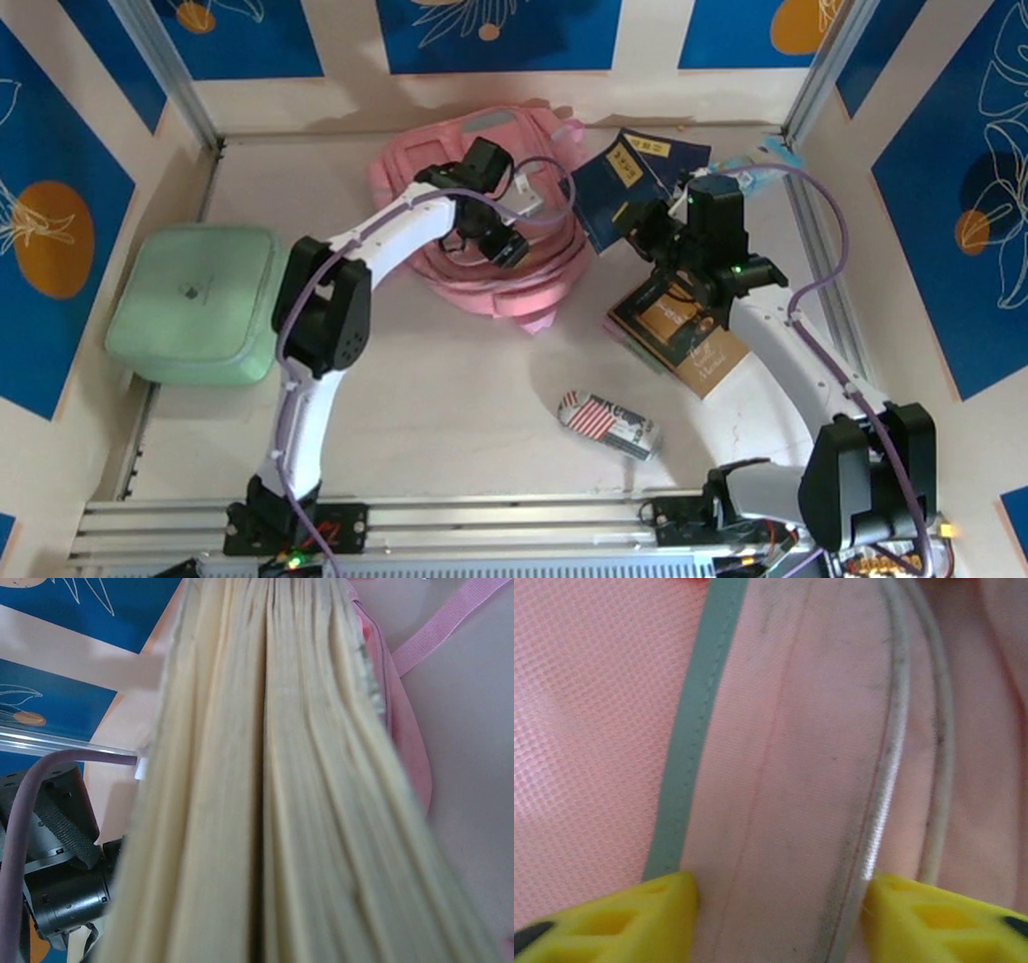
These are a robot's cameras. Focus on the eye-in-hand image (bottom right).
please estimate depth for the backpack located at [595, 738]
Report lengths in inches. The backpack located at [595, 738] appears at a camera distance of 3.9 inches.
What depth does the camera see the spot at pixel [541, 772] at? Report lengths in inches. The spot at pixel [541, 772] lies at roughly 3.7 inches from the camera.
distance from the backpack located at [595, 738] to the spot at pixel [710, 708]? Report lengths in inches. The distance separating the backpack located at [595, 738] and the spot at pixel [710, 708] is roughly 1.6 inches.
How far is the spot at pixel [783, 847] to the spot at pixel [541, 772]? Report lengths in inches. From the spot at pixel [783, 847] to the spot at pixel [541, 772] it is 3.0 inches.
